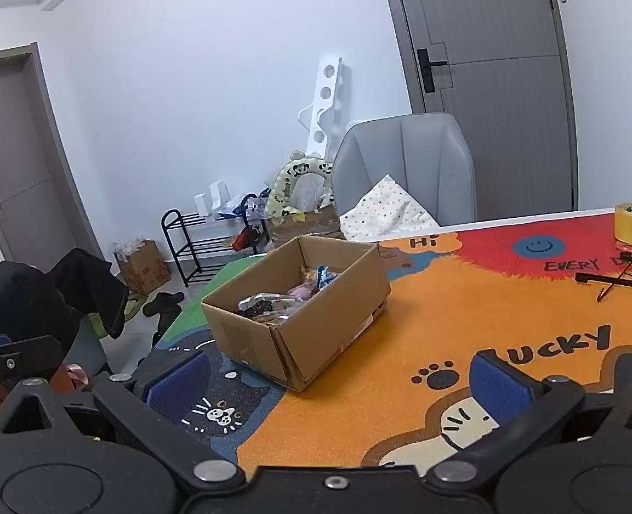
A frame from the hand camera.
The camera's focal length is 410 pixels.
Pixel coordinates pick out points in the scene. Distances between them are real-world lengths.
Measure how far the spot at x=227, y=69 and the spot at x=279, y=229 are from each other.
100 cm

Measure how far the spot at x=417, y=374 and the spot at x=272, y=163 are from each other.
208 cm

Measure how far the spot at x=182, y=109 and the spot at x=480, y=171 are from each other.
182 cm

What's the distance from my viewpoint to the spot at x=182, y=109?
237 cm

Distance of the spot at x=417, y=374 from the lens?
45 cm

How far from the camera would you say the spot at x=480, y=171 is?
208 cm

Can you tell how far the spot at x=29, y=73 is from the camera?
230 cm

Taking 370 cm as the threshold, is the spot at x=279, y=229 beyond it from the camera?
No

